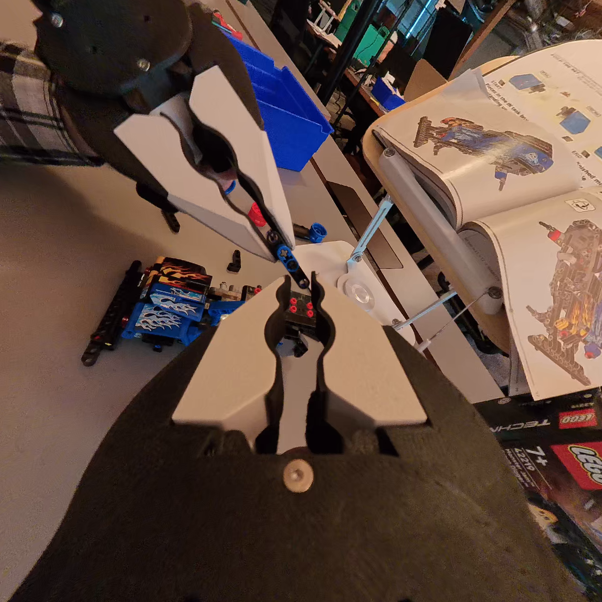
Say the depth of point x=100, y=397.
Around 190 millimeters.
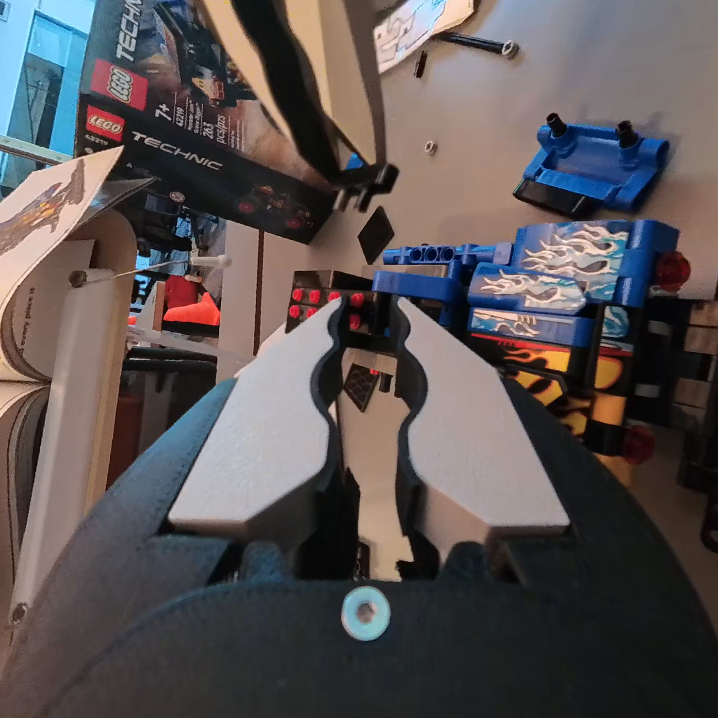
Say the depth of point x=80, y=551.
Around 63 millimeters.
